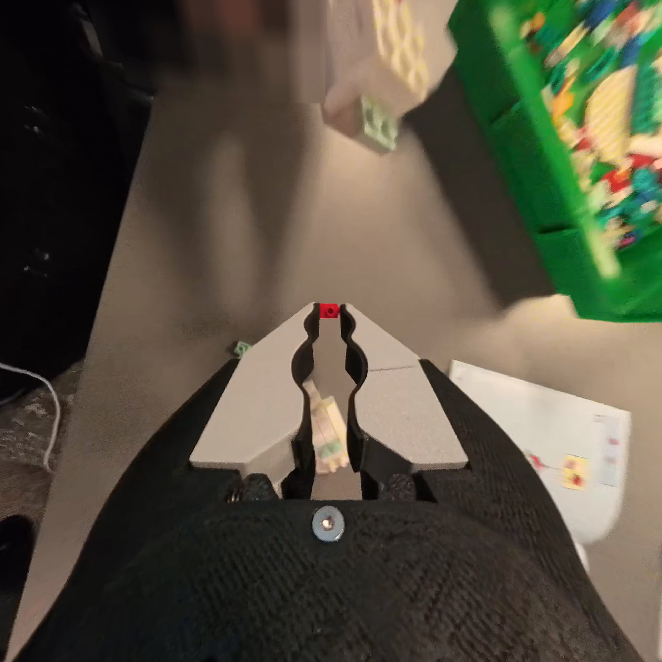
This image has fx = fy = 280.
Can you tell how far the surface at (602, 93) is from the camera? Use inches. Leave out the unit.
7.9
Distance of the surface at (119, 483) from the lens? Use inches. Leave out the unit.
2.4
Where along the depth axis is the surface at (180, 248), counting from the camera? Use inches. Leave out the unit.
6.9
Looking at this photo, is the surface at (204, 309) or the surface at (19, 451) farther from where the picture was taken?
surface at (19, 451)
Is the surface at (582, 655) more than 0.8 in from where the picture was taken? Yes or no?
yes
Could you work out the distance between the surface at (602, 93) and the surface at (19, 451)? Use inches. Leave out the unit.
22.4
